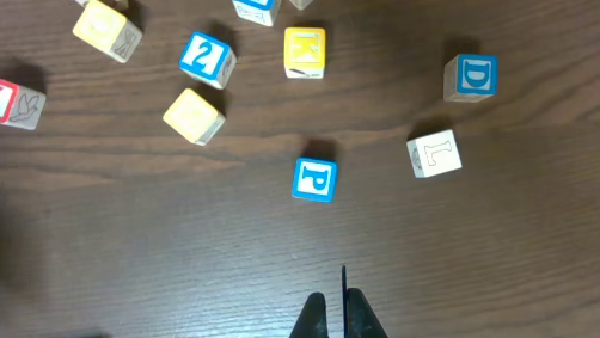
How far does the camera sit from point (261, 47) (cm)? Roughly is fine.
Roughly 33 cm.
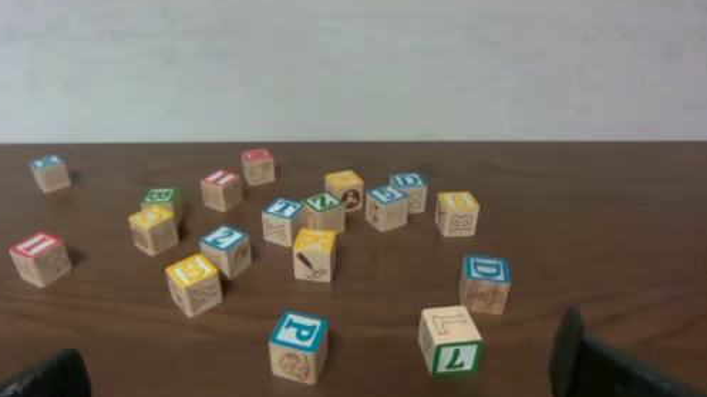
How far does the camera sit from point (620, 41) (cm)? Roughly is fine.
Roughly 58 cm.
